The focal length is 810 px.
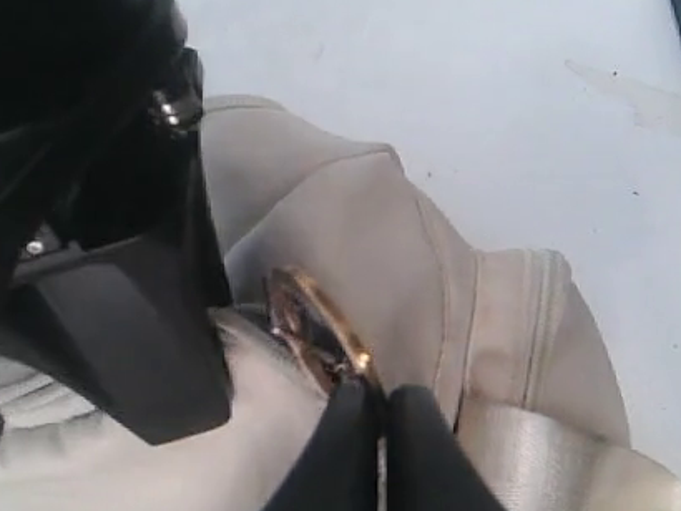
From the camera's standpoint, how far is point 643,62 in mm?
383

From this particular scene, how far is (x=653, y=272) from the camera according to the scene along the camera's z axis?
35.5cm

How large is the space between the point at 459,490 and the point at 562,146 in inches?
12.54

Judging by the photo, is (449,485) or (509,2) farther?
(509,2)

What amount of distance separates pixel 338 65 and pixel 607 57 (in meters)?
0.134

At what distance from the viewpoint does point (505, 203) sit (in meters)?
0.381

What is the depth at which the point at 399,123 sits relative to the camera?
1.329 ft

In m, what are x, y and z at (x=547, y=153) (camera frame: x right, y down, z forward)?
(0.098, -0.049, 0.383)

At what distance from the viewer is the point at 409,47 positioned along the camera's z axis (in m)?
0.415

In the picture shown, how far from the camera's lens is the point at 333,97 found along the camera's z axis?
0.417m

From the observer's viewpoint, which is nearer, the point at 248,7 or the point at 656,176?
the point at 656,176

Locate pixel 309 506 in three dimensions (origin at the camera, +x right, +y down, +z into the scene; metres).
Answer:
(-0.003, 0.025, 0.084)

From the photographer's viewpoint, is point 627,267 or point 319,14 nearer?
point 627,267

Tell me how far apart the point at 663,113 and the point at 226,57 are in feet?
0.736

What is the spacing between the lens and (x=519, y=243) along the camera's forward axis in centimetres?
37.4

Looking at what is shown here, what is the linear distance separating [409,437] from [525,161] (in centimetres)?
30.4

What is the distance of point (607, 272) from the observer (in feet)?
1.181
